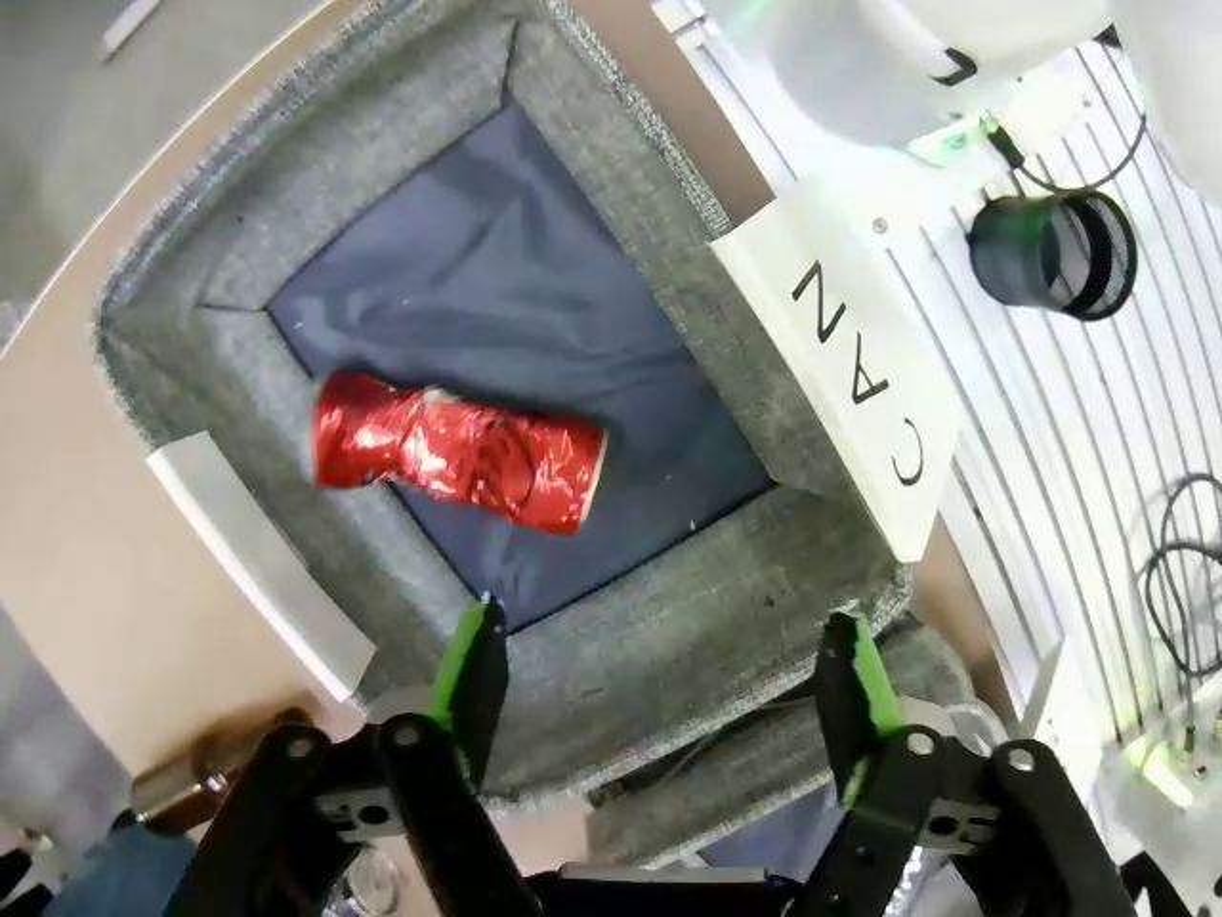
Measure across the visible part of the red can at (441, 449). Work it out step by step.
True span ≈ 12.2 cm
Edge pixels: (314, 424), (598, 481)
Span in the image = sqrt((598 - 314)^2 + (481 - 424)^2) = 290 px
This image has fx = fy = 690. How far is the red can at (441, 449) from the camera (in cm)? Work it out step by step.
Depth = focal length * true span / span in the image = 690 * 12.2 / 290 = 29.0 cm
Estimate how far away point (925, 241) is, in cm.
42.4
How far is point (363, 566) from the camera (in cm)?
32.9
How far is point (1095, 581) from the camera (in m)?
0.493
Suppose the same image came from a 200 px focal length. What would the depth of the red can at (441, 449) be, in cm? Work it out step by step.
Depth = focal length * true span / span in the image = 200 * 12.2 / 290 = 8.4 cm
